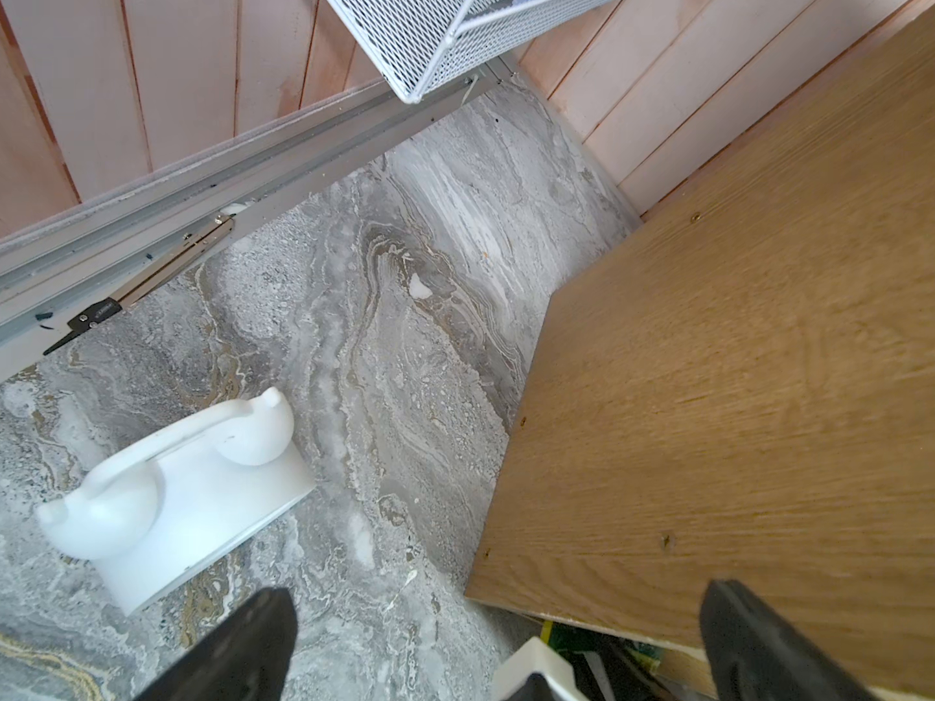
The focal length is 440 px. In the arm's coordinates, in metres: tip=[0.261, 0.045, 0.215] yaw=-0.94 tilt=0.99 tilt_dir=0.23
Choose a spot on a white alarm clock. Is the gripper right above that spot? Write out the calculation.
White alarm clock: at (177, 494)
Spot straight below the gripper: (323, 570)
Offset right in the image ≈ -0.072 m
Offset up in the image ≈ 0.028 m
Image right, in the arm's axes = (cos(yaw), sin(yaw)) = (cos(-0.94), sin(-0.94)) = (0.590, -0.808)
Image up, in the arm's axes = (-sin(yaw), cos(yaw)) = (0.808, 0.590)
Move = offset right × image right + offset up × image up = -0.072 × (0.590, -0.808) + 0.028 × (0.808, 0.590) = (-0.020, 0.075) m
New position = tip + move = (0.261, 0.045) + (-0.020, 0.075) = (0.241, 0.120) m
Length of the move = √((-0.020)² + 0.075²) = 0.078 m
Lined up (within 0.02 m)? 0.078 ≥ 0.02, so no
